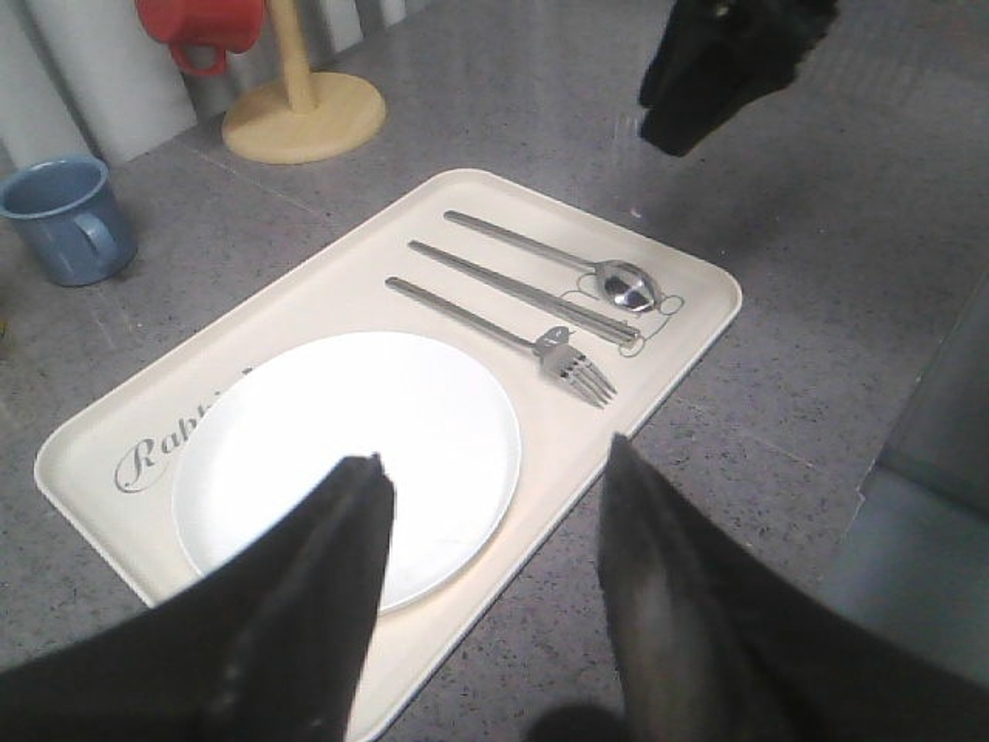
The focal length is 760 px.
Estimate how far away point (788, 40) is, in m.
0.318
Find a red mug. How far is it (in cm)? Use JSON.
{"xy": [224, 27], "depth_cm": 58.3}
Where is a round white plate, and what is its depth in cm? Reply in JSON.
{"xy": [404, 398], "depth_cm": 45.2}
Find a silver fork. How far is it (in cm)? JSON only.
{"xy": [564, 364], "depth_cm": 46.5}
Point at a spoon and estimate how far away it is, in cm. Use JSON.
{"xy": [623, 282], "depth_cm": 51.8}
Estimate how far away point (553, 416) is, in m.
0.441
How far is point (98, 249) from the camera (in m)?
0.527
